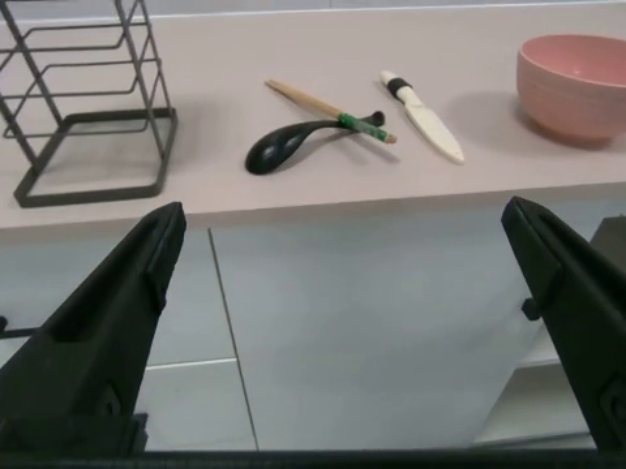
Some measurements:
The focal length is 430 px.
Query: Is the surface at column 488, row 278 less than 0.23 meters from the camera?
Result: no
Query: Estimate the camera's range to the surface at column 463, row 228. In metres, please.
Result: The camera sees the surface at column 463, row 228 at a depth of 0.408 meters.
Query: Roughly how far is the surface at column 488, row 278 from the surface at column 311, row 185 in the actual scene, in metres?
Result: Measured in 3D, the distance from the surface at column 488, row 278 to the surface at column 311, row 185 is 0.233 meters.
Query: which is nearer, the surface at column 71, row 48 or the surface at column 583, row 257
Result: Checking the surface at column 71, row 48 against the surface at column 583, row 257, the one with less depth is the surface at column 583, row 257.
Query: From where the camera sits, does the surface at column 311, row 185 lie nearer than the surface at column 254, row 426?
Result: yes
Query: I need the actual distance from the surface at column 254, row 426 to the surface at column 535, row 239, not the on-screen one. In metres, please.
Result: The straight-line distance between the surface at column 254, row 426 and the surface at column 535, row 239 is 0.609 meters.
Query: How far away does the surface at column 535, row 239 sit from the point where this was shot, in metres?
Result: The z-distance from the camera to the surface at column 535, row 239 is 0.110 meters.
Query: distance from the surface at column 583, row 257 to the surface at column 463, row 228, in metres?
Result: Straight-line distance, the surface at column 583, row 257 to the surface at column 463, row 228: 0.320 meters.
